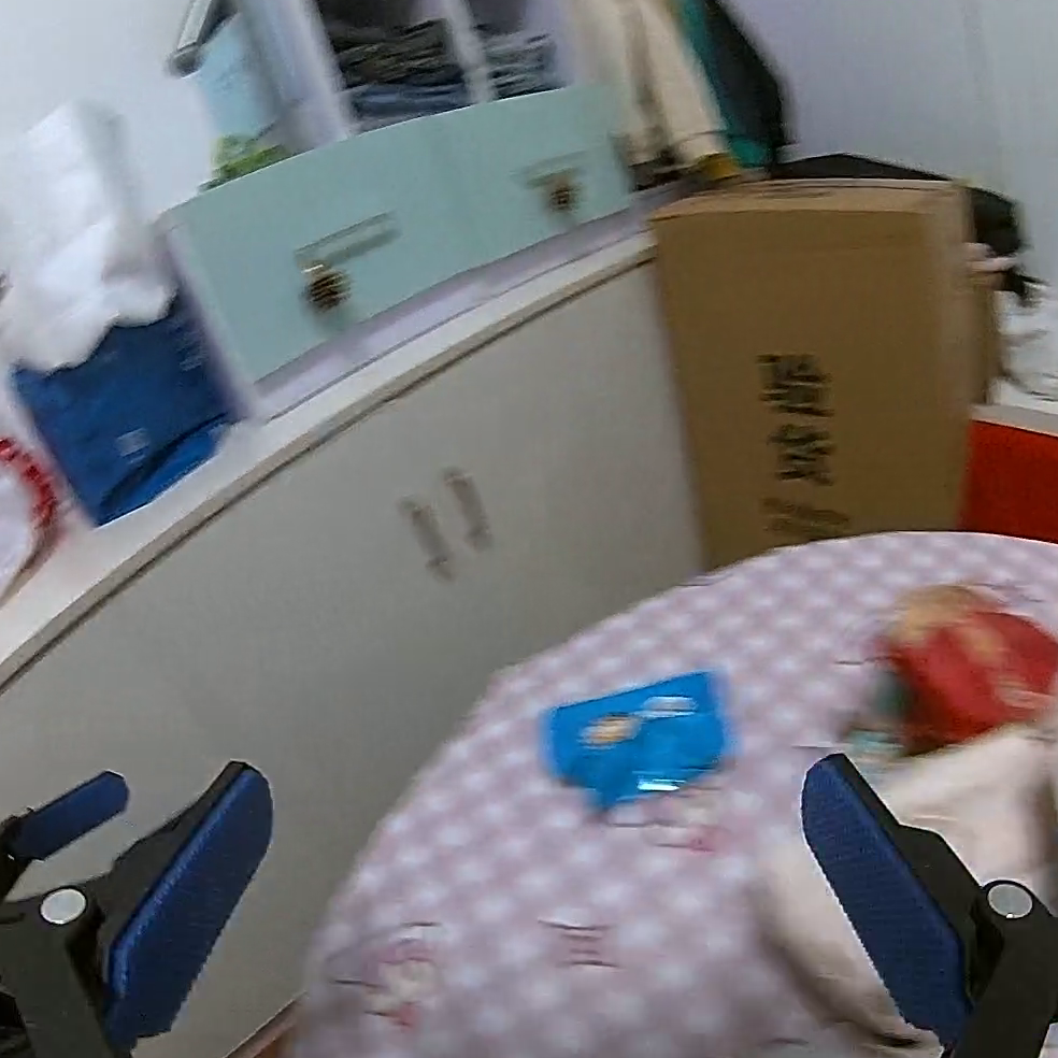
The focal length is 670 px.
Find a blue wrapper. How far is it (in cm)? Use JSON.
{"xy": [634, 738], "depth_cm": 29.9}
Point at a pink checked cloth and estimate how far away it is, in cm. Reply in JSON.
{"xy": [533, 1043], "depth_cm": 21.5}
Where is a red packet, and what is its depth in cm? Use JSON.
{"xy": [974, 669], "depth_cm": 22.4}
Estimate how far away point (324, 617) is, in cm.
74.2
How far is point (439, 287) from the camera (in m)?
0.844
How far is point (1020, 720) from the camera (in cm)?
21.5
